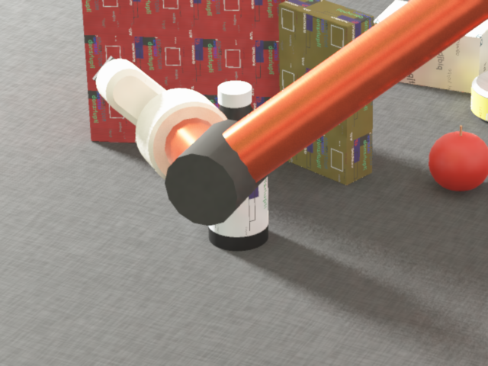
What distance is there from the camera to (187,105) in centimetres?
130.6

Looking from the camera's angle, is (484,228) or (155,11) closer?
(484,228)

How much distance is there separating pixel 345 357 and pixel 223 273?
17.7 centimetres

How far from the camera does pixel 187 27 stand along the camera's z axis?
1.758 metres

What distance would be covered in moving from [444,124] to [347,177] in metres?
0.176

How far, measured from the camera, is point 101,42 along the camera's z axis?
1778mm

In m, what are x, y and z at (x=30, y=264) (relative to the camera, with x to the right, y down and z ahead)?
(-0.195, 0.075, 1.600)

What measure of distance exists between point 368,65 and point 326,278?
1.243 ft

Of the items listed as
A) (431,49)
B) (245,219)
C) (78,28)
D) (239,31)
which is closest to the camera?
(431,49)

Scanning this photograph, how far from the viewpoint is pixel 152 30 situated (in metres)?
1.765

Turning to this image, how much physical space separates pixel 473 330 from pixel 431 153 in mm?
267

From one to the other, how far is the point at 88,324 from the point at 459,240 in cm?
35.9

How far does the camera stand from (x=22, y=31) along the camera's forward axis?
211.0 centimetres

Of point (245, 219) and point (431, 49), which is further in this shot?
point (245, 219)

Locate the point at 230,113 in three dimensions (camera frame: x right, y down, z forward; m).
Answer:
(-0.012, -0.062, 1.567)

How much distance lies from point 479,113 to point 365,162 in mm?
178

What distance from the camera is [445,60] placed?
1.915 m

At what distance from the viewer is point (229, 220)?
160.1cm

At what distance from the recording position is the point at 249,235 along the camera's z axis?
161.0cm

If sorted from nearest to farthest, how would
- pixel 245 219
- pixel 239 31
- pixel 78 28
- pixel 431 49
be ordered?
pixel 431 49 < pixel 245 219 < pixel 239 31 < pixel 78 28

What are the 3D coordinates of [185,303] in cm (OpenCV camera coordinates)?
(-5.1, 10.5, 153.3)

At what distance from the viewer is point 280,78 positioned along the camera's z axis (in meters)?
1.745
